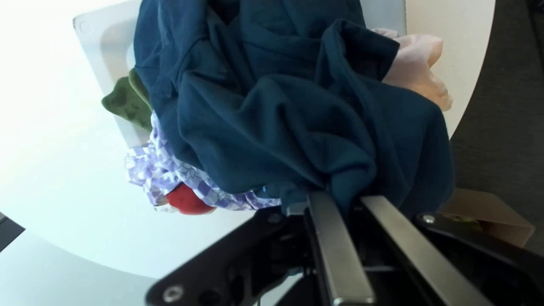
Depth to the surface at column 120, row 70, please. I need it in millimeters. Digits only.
364

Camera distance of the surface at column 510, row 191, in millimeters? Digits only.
1500

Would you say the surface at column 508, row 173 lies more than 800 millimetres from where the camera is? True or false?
True

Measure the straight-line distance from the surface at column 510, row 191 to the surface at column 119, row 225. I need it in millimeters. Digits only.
1691

